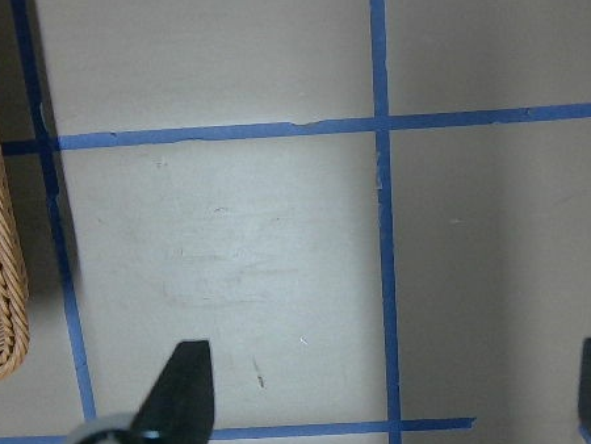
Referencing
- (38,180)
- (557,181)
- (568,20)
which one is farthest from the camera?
(38,180)

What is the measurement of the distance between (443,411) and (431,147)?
0.207 meters

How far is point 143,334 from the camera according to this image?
0.481 meters

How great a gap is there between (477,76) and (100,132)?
10.43 inches

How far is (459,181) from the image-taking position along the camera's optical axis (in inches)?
16.82

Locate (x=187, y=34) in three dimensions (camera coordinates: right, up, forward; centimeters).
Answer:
(-7.3, 12.7, 42.1)

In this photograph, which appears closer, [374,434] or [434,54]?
[434,54]

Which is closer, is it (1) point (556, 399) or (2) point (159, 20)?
(2) point (159, 20)

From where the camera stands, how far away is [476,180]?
1.397 feet

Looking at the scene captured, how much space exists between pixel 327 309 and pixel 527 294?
5.85 inches

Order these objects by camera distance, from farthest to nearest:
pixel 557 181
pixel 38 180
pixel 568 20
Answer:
pixel 38 180, pixel 557 181, pixel 568 20

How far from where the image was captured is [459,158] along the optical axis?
16.66 inches

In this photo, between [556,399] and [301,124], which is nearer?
[301,124]

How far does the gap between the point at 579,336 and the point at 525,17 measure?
0.778 ft

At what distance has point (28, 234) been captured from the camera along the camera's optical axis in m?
0.468

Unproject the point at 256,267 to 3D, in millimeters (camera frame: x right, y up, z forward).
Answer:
(-28, -33, 459)

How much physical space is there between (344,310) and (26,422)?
0.884ft

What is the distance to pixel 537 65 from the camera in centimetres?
40.2

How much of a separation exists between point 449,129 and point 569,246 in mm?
123

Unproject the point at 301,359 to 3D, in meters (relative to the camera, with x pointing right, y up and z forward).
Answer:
(0.005, -0.105, 0.474)

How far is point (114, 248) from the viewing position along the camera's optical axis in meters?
0.465

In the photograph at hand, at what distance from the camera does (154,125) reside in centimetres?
43.9

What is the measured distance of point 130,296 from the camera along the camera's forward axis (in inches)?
18.65
